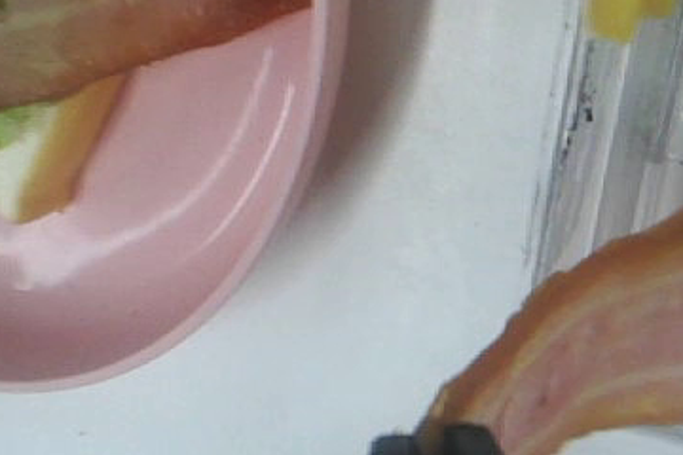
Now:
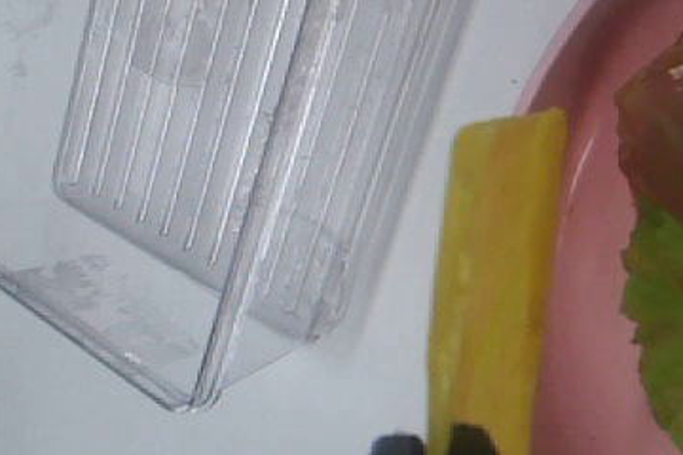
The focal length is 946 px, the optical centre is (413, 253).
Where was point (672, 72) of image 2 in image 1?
out of view
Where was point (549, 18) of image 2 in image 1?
out of view
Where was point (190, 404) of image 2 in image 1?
out of view
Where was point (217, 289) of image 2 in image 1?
out of view
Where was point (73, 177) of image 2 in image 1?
out of view
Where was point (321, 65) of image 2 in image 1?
out of view
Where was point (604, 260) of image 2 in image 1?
out of view
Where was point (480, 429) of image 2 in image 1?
on the gripper
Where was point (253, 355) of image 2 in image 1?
out of view
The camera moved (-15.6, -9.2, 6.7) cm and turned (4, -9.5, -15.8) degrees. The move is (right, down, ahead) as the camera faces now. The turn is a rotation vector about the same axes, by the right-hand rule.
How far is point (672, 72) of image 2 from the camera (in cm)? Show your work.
Same point in image 1: out of view, so can't triangulate
Depth by eye ≈ 18.2 cm
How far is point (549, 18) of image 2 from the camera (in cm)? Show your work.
Same point in image 1: out of view, so can't triangulate
Depth by eye ≈ 23.3 cm
